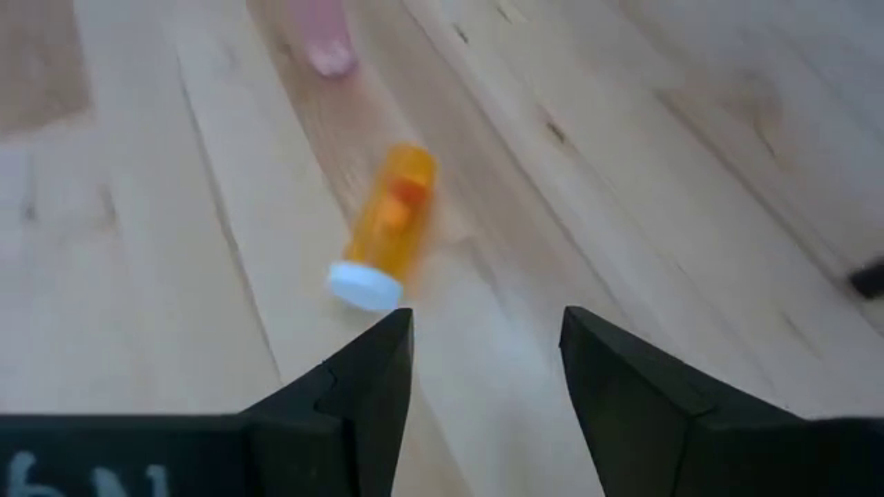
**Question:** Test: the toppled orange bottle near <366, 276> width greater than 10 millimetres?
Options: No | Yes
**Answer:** Yes

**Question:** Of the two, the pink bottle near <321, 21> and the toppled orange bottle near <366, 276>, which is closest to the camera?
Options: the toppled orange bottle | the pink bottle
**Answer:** the toppled orange bottle

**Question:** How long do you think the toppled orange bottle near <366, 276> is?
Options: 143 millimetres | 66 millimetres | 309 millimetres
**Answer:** 66 millimetres

